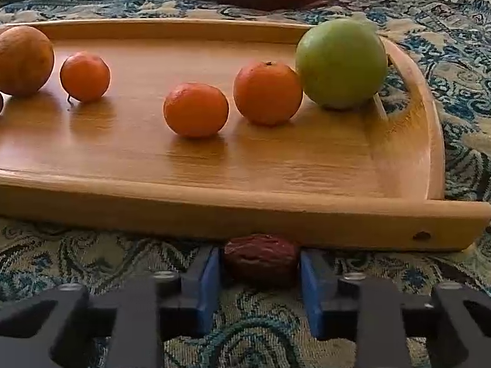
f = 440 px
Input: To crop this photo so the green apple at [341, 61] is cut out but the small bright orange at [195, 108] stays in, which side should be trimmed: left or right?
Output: right
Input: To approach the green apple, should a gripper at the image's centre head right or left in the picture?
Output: right
